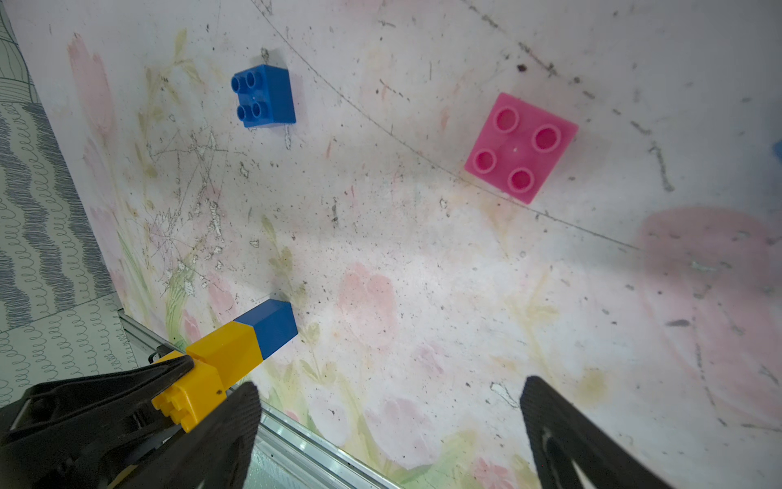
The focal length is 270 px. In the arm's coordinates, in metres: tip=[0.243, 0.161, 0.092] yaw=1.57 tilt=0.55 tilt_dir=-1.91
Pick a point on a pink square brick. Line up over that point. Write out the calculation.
Pink square brick: pixel (525, 138)
Going straight down, the gripper lands at: (458, 294)
Error right in the picture: about 0.027 m
Error up in the picture: about 0.081 m
Picture right, in the arm's axes = (cos(yaw), sin(yaw)) = (cos(1.57), sin(1.57)) = (0.001, 1.000)
Picture up, in the arm's axes = (-sin(yaw), cos(yaw)) = (-1.000, 0.001)
Move = error right * picture right + error up * picture up = 0.027 * (0.001, 1.000) + 0.081 * (-1.000, 0.001) = (-0.081, 0.027) m
New position = tip + move = (0.243, 0.161) + (-0.081, 0.027) = (0.162, 0.188) m
Distance to move = sqrt((-0.081)^2 + 0.027^2) = 0.085 m
Already lined up (within 0.02 m)? 0.085 >= 0.02, so no
